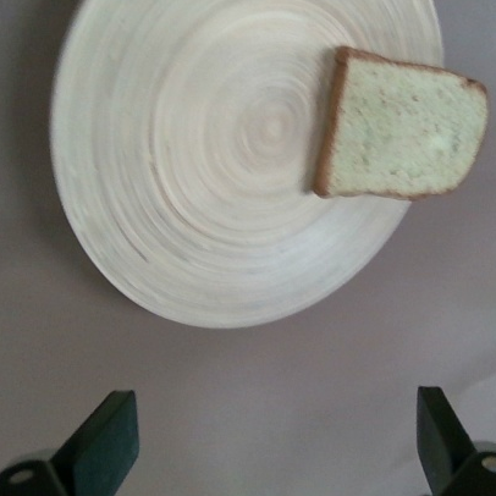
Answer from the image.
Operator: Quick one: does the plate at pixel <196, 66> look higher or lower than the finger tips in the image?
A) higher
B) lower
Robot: A)
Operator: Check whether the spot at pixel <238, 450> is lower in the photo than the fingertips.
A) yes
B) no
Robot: A)
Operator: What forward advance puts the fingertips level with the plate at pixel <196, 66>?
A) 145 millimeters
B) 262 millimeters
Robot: A)
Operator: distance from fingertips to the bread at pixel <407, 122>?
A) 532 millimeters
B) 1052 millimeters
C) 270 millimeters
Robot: C)
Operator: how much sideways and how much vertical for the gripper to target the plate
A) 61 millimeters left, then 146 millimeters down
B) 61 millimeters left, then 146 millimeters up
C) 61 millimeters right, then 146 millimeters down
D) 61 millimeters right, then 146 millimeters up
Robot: B)
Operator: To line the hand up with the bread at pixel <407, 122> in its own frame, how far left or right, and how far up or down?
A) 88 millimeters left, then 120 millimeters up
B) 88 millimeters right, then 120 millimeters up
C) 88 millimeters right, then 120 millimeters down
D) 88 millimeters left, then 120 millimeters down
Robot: B)
